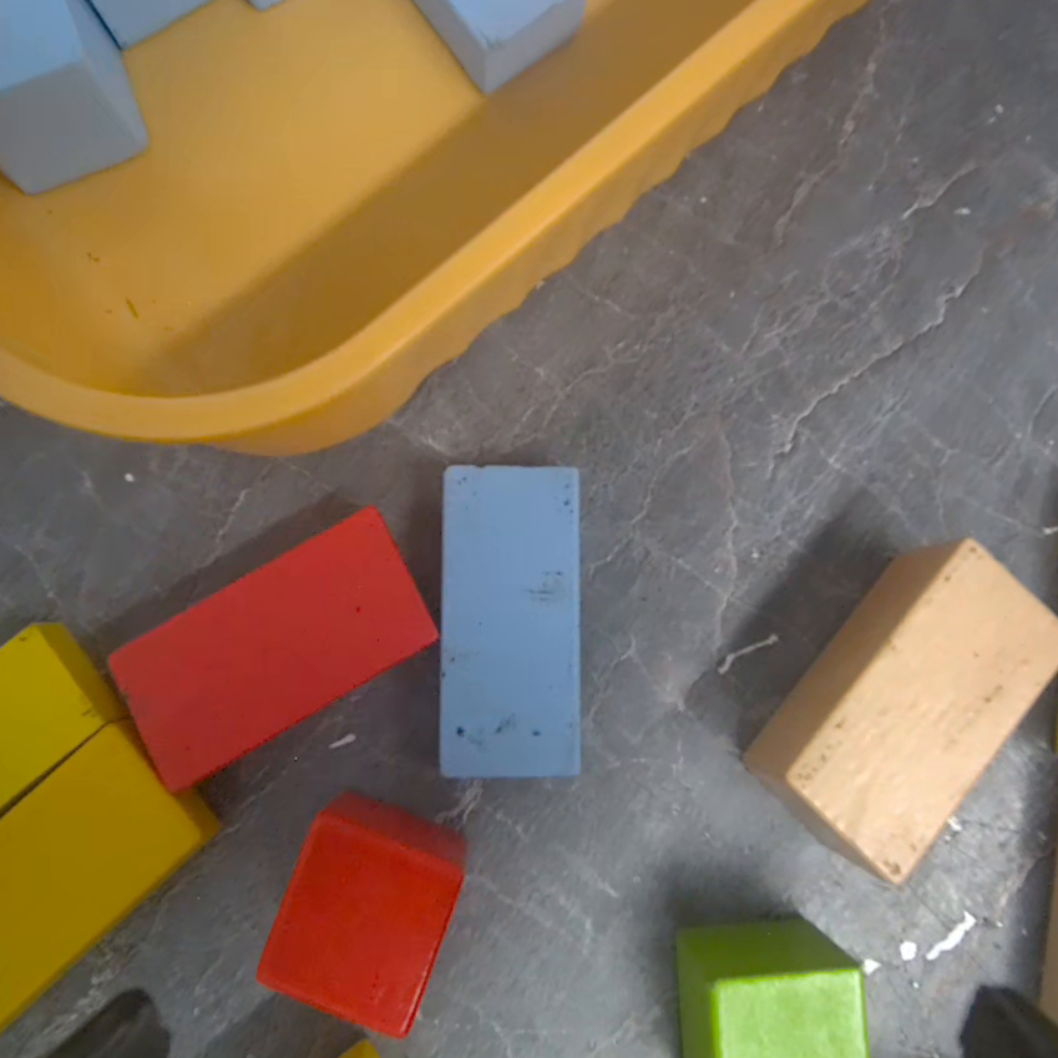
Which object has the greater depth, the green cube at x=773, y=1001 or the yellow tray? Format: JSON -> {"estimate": "yellow tray"}
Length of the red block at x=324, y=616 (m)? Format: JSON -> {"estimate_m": 0.060}
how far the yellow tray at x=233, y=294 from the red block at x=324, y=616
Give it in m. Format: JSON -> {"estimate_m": 0.073}
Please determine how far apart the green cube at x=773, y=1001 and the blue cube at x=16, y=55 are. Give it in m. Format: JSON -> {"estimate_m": 0.218}
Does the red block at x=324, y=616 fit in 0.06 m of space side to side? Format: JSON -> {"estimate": true}
